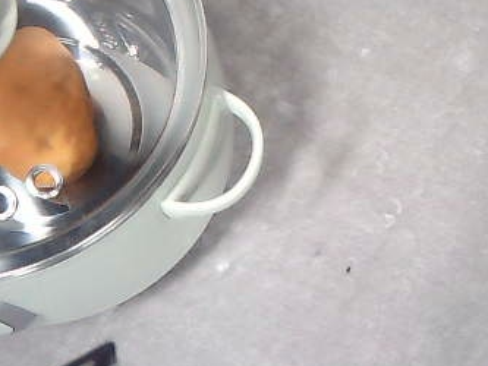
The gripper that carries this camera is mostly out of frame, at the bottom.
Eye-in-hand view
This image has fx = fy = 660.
> Figure out the three-component gripper-frame offset to the orange-brown potato. Use centimeters.
left: 15.3 cm / up: 0.4 cm / forward: 24.7 cm
